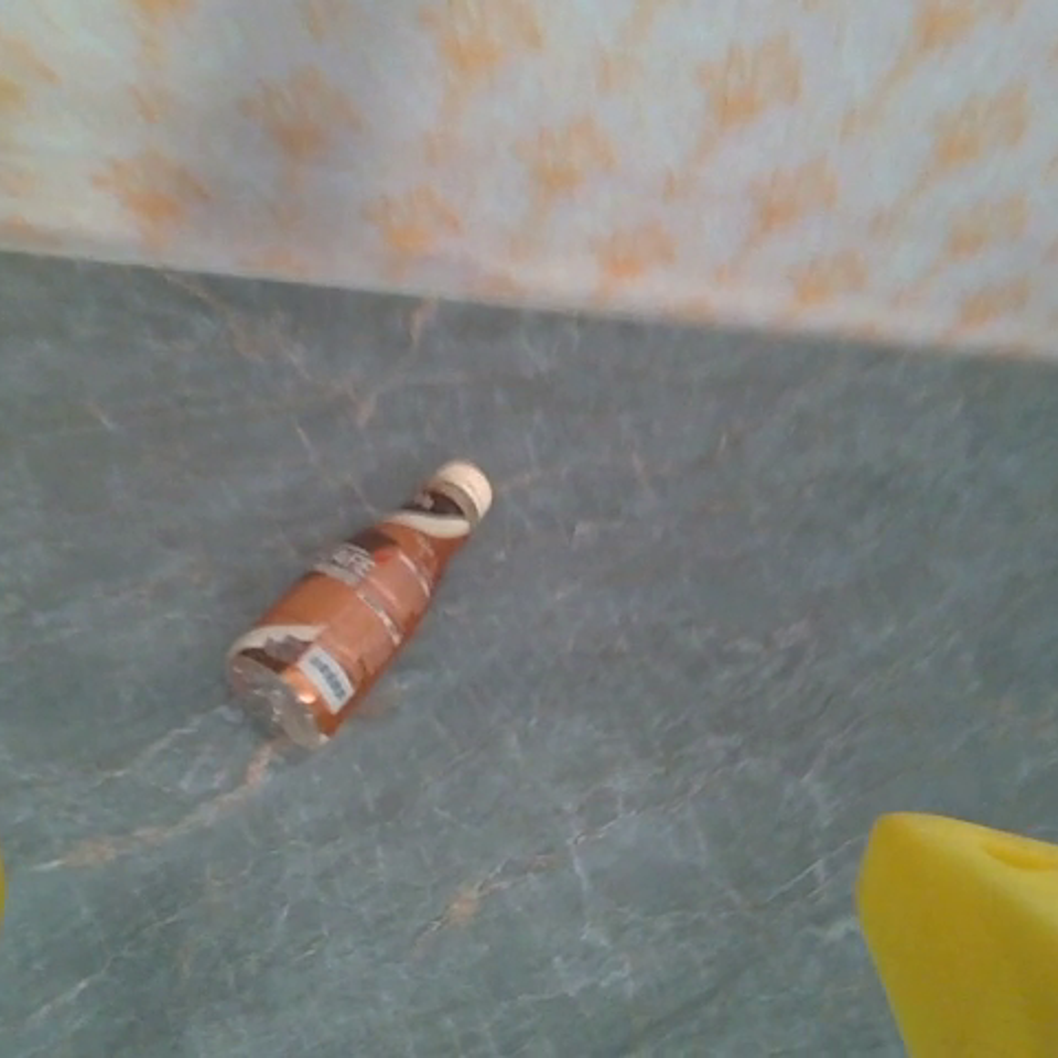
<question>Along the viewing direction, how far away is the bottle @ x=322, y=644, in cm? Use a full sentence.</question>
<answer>The bottle @ x=322, y=644 is at a depth of 36.3 cm.</answer>
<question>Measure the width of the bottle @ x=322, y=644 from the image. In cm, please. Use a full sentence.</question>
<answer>Width-wise, the bottle @ x=322, y=644 comes in at 5.0 cm.</answer>
